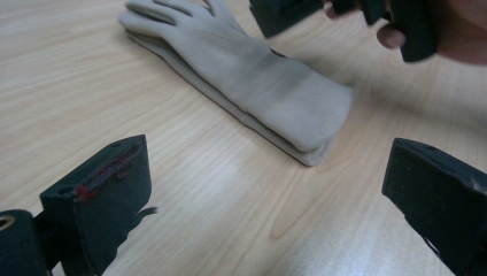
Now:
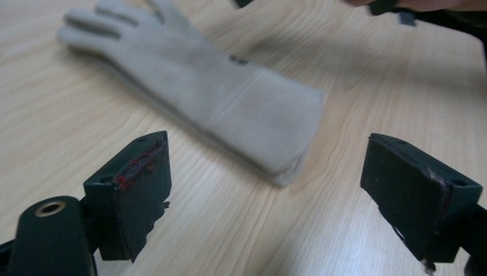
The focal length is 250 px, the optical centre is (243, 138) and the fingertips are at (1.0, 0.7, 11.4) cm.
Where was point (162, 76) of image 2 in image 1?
[210, 60]
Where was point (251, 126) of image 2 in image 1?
[286, 110]
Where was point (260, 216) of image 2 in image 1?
[286, 189]
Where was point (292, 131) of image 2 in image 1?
[323, 117]
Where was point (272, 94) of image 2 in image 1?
[308, 85]
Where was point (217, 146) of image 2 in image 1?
[254, 124]
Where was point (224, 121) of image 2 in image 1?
[262, 103]
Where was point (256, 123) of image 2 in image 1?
[291, 107]
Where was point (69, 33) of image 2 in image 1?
[130, 17]
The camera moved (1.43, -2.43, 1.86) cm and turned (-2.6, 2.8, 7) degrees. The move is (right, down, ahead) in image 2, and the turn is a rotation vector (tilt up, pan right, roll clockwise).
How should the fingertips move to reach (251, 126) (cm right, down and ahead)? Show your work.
Match in image 1: (286, 110)
Lens distortion: small
With the camera's turn undone = (286, 110) rotated by (2.6, -2.8, -7) degrees = (269, 94)
Parallax in y = 94 - 126 = -32 px
Pixels from centre = 94 - 138 = -44 px
Depth = (focal length * move down - pixels from centre * move ahead) / parallax = (250 * (-2.43) - (-44) * 1.86) / (-32) = (-607.5 - (-81.84)) / (-32) = -525.66 / (-32) = 16.4 cm
Right of the camera = (x - centre x) * depth / focal length = (251 - 243) * 16.4 / 250 = 0.5 cm
Down from the camera = (y - centre y) * depth / focal length = (126 - 138) * 16.4 / 250 = -0.8 cm
From the fingertips = (right, down, depth) - fingertips = (0.5, -0.8, 16.4) - (1.0, 0.7, 11.4) = (-0.5, -1.5, 5.0) cm
Would closing now pinch that exact spot? no
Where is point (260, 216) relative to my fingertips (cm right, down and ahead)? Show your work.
Match in image 1: (286, 189)
Lens distortion: small
With the camera's turn undone = (286, 189) rotated by (2.6, -2.8, -7) degrees = (278, 172)
Parallax in y = 172 - 216 = -44 px
Pixels from centre = 172 - 138 = 34 px
Depth = (focal length * move down - pixels from centre * move ahead) / parallax = (250 * (-2.43) - 34 * 1.86) / (-44) = (-607.5 - 63.24) / (-44) = -670.74 / (-44) = 15.2 cm
Right of the camera = (x - centre x) * depth / focal length = (260 - 243) * 15.2 / 250 = 1.0 cm
Down from the camera = (y - centre y) * depth / focal length = (216 - 138) * 15.2 / 250 = 4.7 cm
From the fingertips = (right, down, depth) - fingertips = (1.0, 4.7, 15.2) - (1.0, 0.7, 11.4) = (0.0, 4.0, 3.8) cm
Would closing now pinch that exact spot? no
